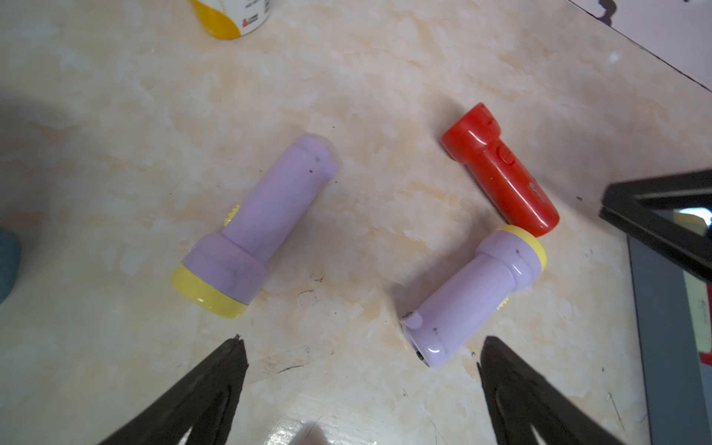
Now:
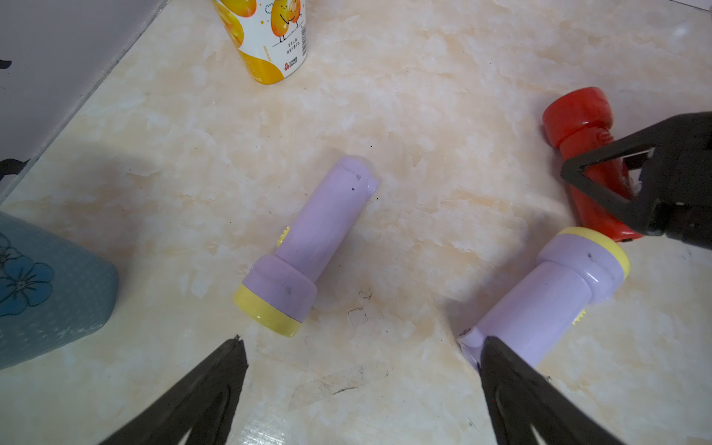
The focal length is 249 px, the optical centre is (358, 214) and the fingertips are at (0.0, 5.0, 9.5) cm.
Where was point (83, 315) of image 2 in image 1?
out of view
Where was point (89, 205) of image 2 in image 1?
out of view
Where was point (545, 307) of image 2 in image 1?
[477, 295]
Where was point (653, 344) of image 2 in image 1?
[555, 325]
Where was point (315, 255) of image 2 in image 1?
[267, 237]
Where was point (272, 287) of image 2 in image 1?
[216, 270]
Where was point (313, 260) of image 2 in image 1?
[264, 243]
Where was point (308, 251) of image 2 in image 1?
[259, 234]
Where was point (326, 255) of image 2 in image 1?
[278, 238]
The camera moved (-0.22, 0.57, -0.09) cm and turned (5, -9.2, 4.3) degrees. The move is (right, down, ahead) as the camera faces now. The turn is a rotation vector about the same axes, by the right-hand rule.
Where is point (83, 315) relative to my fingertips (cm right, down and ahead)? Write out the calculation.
Match in image 1: out of view, so can't triangulate
Depth by eye: about 14.9 cm
Right of the camera: about -16.5 cm
Down from the camera: about 5.7 cm
Offset = (right, down, depth) - fingertips = (-16.5, 5.7, 14.9) - (0.0, 5.0, 9.5) = (-16.5, 0.7, 5.4) cm
Would the fingertips close on that exact spot? no
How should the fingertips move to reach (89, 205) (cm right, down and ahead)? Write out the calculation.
Match in image 1: out of view, so can't triangulate
Depth by eye: about 19.8 cm
Right of the camera = (x - centre x) * depth / focal length = (89 - 358) * 19.8 / 249 = -21.4 cm
Down from the camera = (y - centre y) * depth / focal length = (205 - 214) * 19.8 / 249 = -0.7 cm
Offset = (right, down, depth) - fingertips = (-21.4, -0.7, 19.8) - (0.0, 5.0, 9.5) = (-21.4, -5.7, 10.3) cm
Would the fingertips close on that exact spot? no
